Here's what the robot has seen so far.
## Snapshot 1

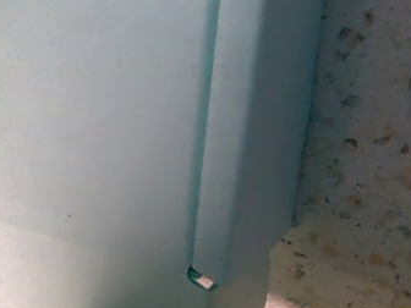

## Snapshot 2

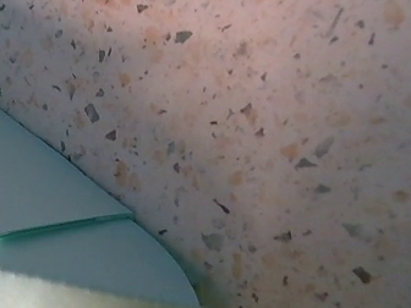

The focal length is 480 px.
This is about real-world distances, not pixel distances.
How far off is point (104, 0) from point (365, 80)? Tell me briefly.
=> Around 5.7 centimetres, point to point.
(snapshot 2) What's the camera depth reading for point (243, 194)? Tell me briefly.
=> Close to 8.8 centimetres.
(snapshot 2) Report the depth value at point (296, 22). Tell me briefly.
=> Around 8.1 centimetres.
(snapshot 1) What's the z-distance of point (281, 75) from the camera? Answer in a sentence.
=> It's 8.2 centimetres away.
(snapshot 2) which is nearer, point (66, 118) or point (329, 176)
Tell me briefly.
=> Point (329, 176).
